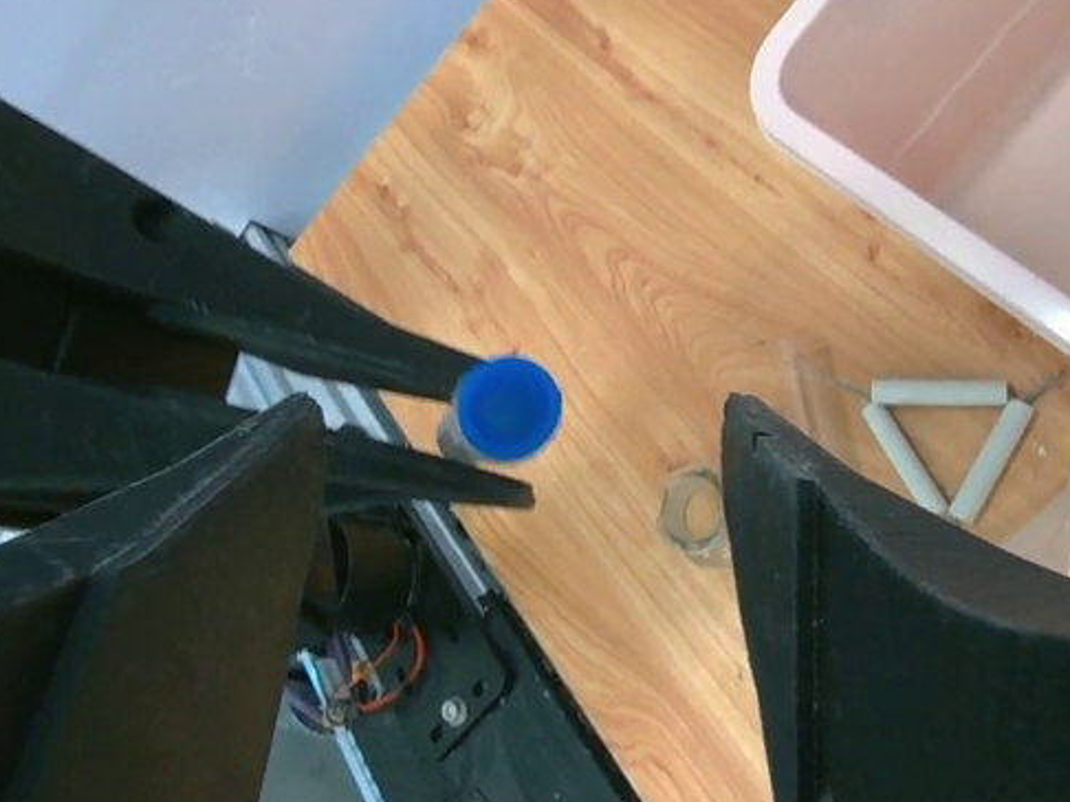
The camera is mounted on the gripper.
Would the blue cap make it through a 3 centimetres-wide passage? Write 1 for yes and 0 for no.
1
